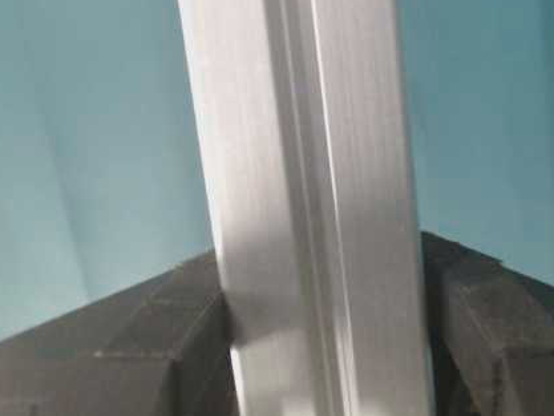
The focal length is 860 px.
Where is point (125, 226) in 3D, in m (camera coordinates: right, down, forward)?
(-0.088, 0.011, 0.512)

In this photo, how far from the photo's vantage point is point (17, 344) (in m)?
0.093

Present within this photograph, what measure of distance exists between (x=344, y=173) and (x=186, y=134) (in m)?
0.382

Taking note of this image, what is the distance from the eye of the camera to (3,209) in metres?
0.515

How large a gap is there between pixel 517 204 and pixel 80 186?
25.1 cm

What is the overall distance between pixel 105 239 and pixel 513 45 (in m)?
0.257

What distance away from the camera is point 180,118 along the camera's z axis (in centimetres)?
49.0

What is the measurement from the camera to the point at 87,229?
515 mm

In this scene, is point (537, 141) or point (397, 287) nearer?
point (397, 287)

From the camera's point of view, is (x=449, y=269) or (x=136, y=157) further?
(x=136, y=157)

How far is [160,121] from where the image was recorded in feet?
1.612

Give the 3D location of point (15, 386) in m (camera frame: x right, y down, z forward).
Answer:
(-0.025, 0.017, 0.085)

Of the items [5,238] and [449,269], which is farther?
[5,238]

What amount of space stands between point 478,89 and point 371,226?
369 millimetres

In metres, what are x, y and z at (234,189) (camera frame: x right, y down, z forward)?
(-0.006, -0.002, 0.117)

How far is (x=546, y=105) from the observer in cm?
46.3

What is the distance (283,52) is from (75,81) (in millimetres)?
395

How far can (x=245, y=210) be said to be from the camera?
0.117 metres

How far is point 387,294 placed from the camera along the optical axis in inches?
4.70

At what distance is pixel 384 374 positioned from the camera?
122mm

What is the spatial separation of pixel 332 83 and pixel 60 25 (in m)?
0.396
